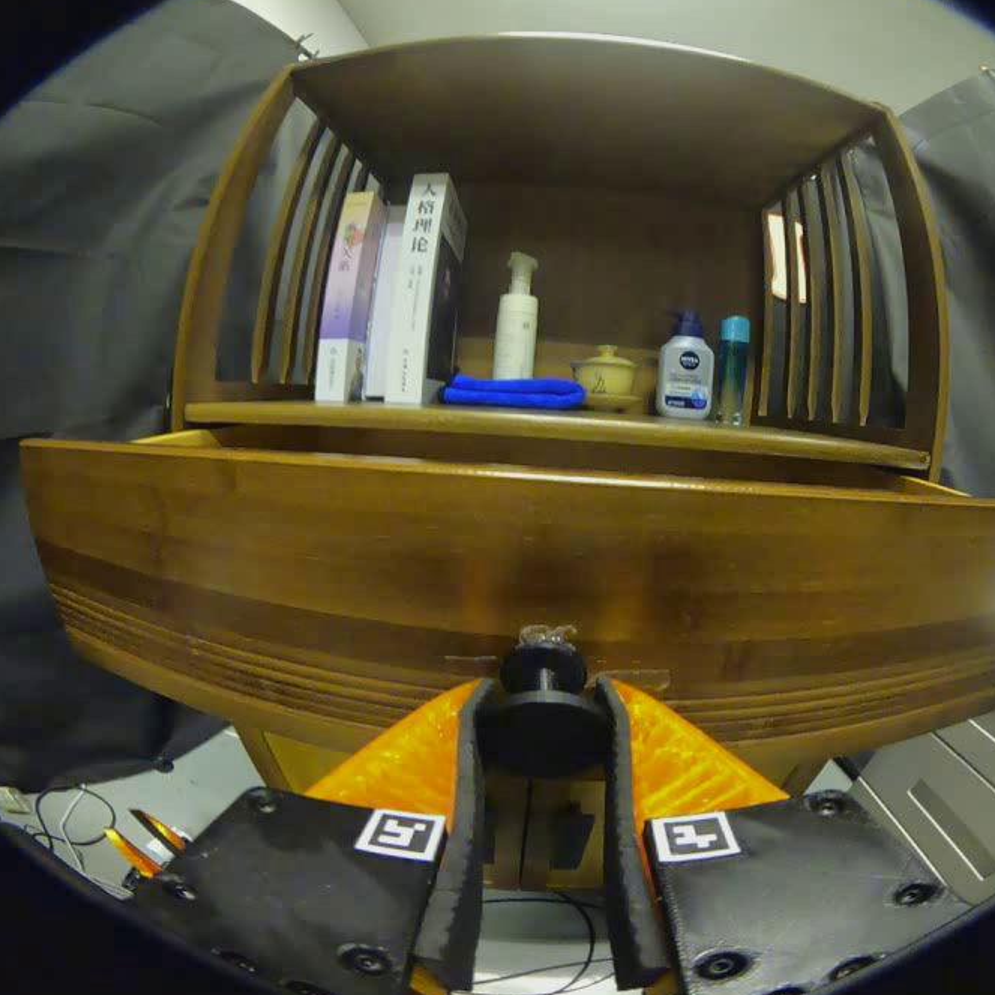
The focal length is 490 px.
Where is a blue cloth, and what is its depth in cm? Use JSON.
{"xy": [468, 390], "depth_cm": 44.1}
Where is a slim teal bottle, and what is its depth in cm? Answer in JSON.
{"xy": [736, 330], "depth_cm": 50.1}
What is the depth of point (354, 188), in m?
0.444
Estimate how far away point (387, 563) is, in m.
0.141
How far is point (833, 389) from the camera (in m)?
0.410
